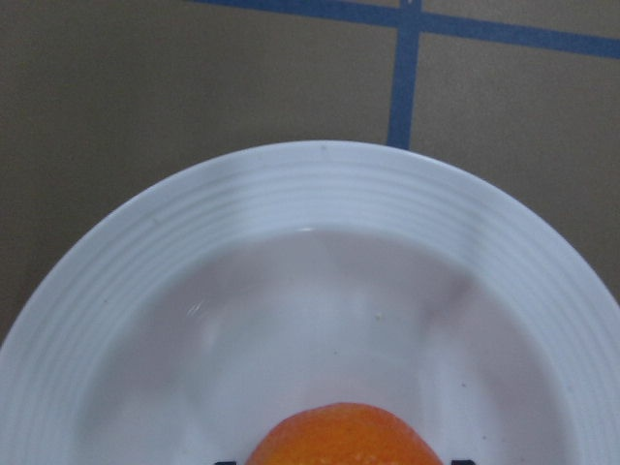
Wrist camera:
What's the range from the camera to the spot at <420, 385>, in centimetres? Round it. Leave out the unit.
17
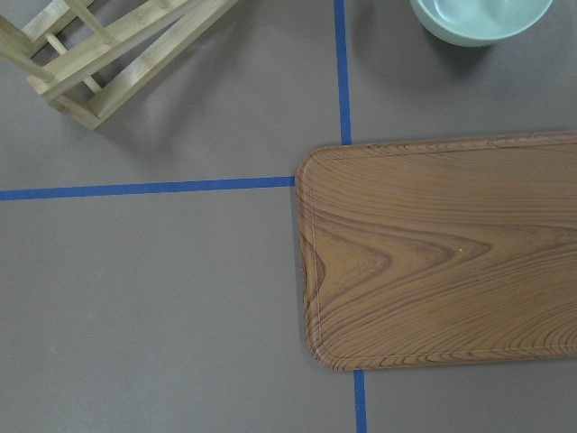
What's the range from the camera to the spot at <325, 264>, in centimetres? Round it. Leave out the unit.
41
